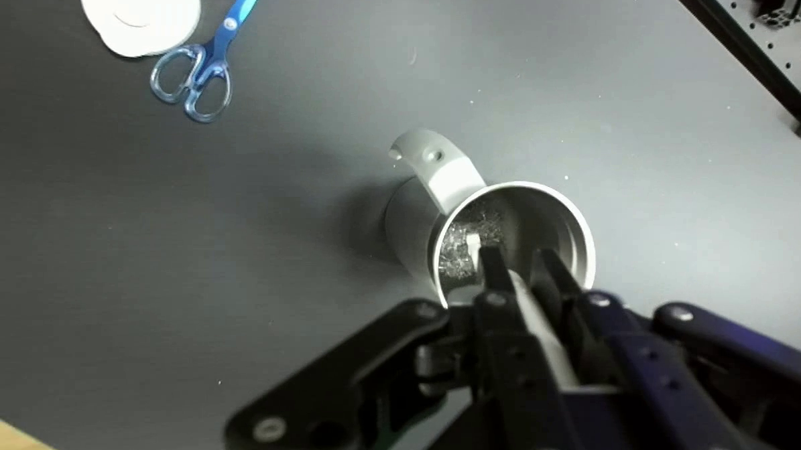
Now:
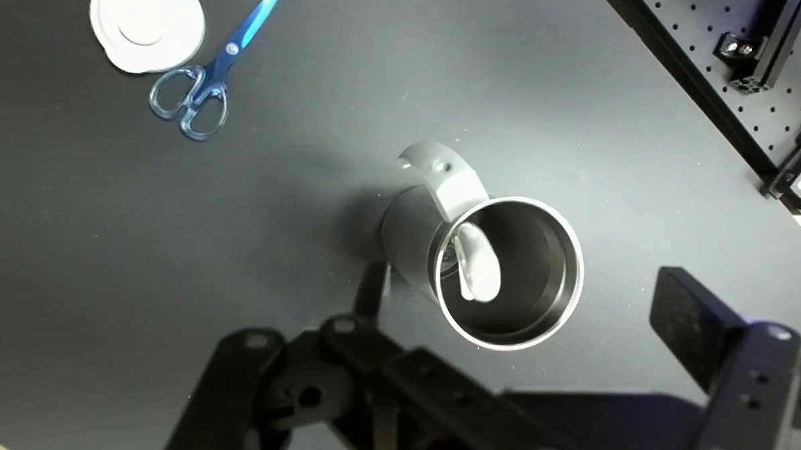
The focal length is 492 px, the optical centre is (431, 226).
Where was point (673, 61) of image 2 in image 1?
[694, 0]
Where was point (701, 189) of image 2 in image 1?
[733, 135]
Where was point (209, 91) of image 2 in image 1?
[211, 70]
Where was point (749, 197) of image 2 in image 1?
[785, 141]
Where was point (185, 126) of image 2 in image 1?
[189, 108]
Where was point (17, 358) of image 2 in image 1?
[44, 358]
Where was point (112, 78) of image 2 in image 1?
[110, 63]
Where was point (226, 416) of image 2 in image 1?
on the gripper
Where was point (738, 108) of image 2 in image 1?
[768, 45]
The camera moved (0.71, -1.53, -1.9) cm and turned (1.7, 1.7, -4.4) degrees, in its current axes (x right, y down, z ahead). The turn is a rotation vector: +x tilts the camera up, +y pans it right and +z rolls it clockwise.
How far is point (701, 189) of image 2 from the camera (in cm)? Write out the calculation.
Same point in image 1: (733, 135)
Lens distortion: small
With the camera's turn undone = (733, 135) rotated by (-1.7, -1.7, 4.4) degrees = (717, 174)
Shift in x = 717 - 701 = 16 px
Pixels from centre = 717 - 431 = 286 px
Depth = (focal length * move right - pixels from centre * move ahead) / shift = (492 * 0.71 - 286 * (-1.9)) / 16 = (349.32 - (-543.4)) / 16 = 892.72 / 16 = 55.8 cm
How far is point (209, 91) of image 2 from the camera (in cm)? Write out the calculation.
Same point in image 1: (211, 70)
Lens distortion: small
With the camera's turn undone = (211, 70) rotated by (-1.7, -1.7, 4.4) degrees = (208, 67)
Shift in y = 67 - 91 = -24 px
Pixels from centre = 67 - 226 = -159 px
Depth = (focal length * move down - pixels from centre * move ahead) / shift = (492 * (-1.53) - (-159) * (-1.9)) / (-24) = (-752.76 - 302.1) / (-24) = -1054.86 / (-24) = 44.0 cm
